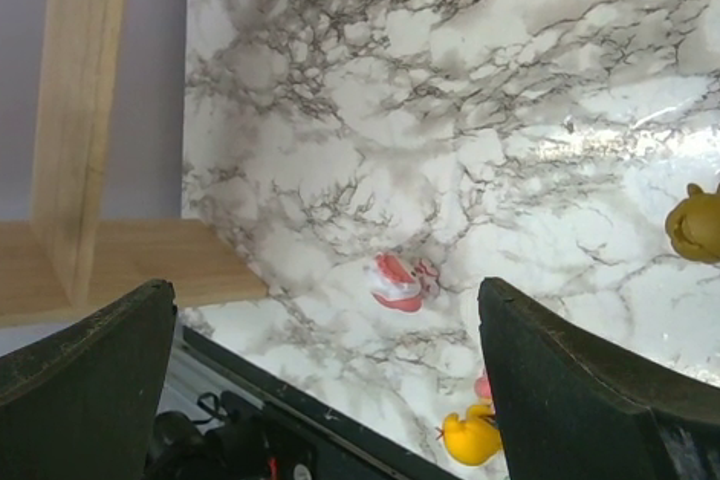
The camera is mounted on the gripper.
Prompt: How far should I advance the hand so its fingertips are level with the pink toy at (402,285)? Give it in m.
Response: 0.168 m

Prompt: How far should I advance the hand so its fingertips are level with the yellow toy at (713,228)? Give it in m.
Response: 0.096 m

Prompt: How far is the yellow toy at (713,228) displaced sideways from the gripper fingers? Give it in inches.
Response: Right 7.2 in

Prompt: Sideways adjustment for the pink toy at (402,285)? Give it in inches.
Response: Right 1.9 in

